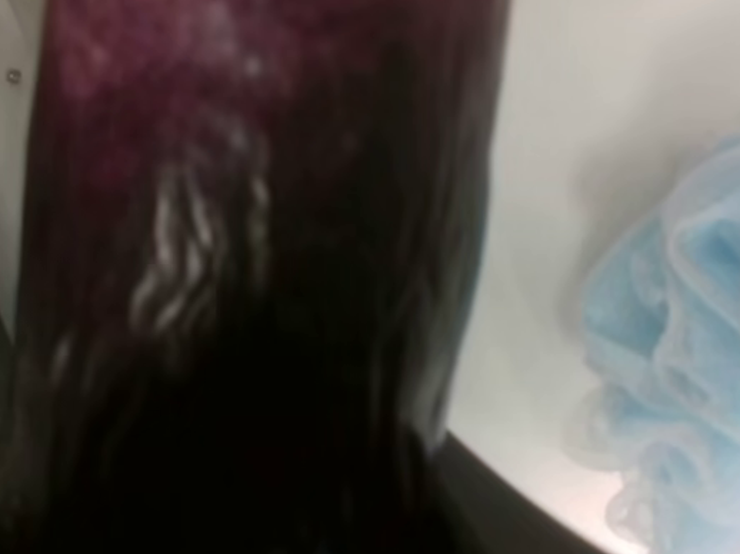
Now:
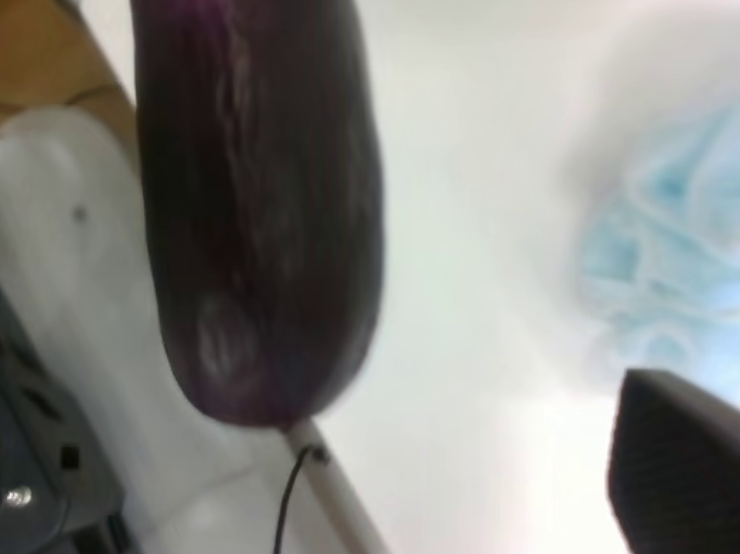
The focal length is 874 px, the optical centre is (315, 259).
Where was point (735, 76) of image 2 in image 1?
out of view
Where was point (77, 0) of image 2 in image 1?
out of view
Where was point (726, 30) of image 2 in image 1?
out of view
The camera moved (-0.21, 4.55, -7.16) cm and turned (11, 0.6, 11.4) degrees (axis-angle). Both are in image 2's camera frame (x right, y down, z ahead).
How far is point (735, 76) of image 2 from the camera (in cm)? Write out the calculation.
Same point in image 1: out of view, so can't triangulate
Depth by eye ≈ 36.0 cm
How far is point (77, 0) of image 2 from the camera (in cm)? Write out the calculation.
Same point in image 1: out of view, so can't triangulate
Depth by eye ≈ 42.8 cm
